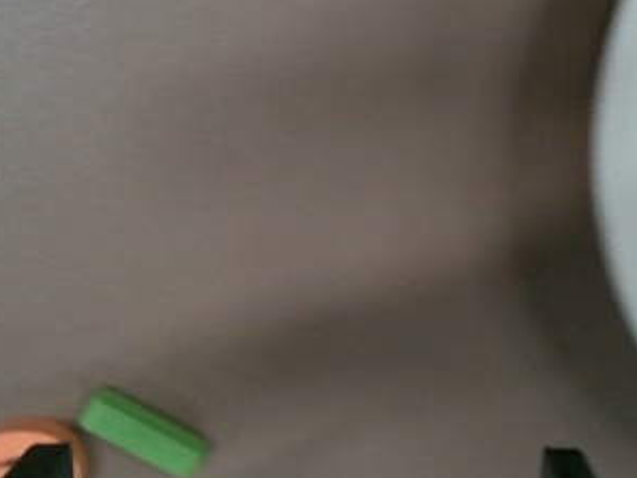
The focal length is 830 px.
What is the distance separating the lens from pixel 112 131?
0.667 feet

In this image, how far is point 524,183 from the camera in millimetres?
209

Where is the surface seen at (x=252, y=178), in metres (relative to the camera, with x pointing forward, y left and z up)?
(0.208, 0.016, 0.015)

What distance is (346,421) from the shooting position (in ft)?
0.743

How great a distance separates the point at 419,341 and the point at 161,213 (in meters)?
0.074

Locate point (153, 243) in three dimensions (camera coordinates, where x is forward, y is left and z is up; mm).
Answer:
(211, 41, -1)

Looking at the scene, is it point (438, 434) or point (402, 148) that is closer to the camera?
point (402, 148)

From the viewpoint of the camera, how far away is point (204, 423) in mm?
225

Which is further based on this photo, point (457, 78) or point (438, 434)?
point (438, 434)

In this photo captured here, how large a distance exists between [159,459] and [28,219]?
0.069 m

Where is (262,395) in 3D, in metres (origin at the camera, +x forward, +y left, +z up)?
(0.224, 0.014, -0.041)

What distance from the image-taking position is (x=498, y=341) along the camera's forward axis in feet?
0.726

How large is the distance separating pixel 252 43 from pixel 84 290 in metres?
0.075

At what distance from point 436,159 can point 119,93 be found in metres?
0.079

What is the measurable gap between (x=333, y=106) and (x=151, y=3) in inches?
1.96

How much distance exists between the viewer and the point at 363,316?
0.717 feet

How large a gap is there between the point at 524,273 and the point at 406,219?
35mm

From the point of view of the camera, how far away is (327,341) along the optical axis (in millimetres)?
220

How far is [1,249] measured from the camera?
0.690ft

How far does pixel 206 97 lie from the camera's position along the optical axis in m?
0.202
